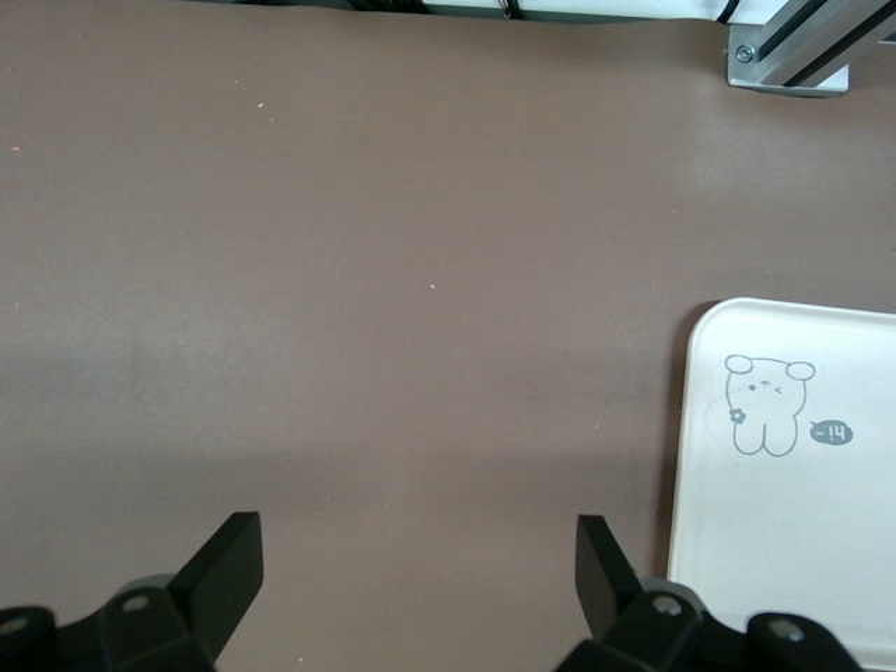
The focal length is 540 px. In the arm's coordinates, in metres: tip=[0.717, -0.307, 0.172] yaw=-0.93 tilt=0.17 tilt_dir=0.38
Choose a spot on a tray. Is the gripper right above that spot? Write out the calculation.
Tray: pixel (786, 518)
Spot straight below the gripper: (424, 463)
Error right in the picture: about 0.230 m
Error up in the picture: about -0.039 m
Picture right, in the arm's axes = (cos(yaw), sin(yaw)) = (cos(-0.93), sin(-0.93)) = (0.598, -0.802)
Picture up, in the arm's axes = (-sin(yaw), cos(yaw)) = (0.802, 0.598)
Move = error right * picture right + error up * picture up = 0.230 * (0.598, -0.802) + (-0.039) * (0.802, 0.598) = (0.106, -0.208) m
Target = tip + move = (0.717, -0.307) + (0.106, -0.208) = (0.823, -0.515) m
Distance to move = sqrt(0.106^2 + (-0.208)^2) = 0.233 m
Lined up (within 0.02 m)? 0.233 >= 0.02, so no
